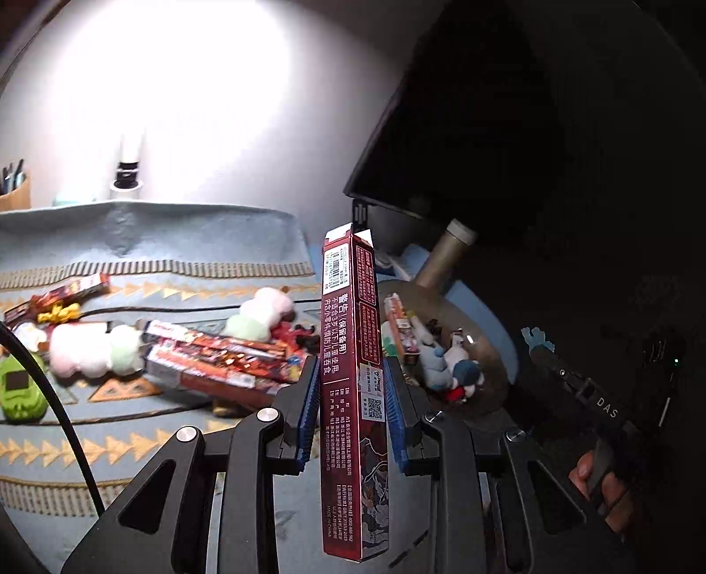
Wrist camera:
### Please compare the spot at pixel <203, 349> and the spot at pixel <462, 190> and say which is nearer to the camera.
the spot at pixel <203, 349>

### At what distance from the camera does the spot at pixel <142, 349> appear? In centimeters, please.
18.3 centimetres

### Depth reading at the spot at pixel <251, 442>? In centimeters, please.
6.6 centimetres

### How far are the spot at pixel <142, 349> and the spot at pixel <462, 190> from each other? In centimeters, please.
64.0 centimetres

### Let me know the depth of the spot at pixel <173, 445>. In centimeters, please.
5.9 centimetres

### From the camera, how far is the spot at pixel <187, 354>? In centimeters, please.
21.1 centimetres

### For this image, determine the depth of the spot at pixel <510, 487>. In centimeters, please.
5.0 centimetres

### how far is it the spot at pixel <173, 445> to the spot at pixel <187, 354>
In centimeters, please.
18.0 centimetres

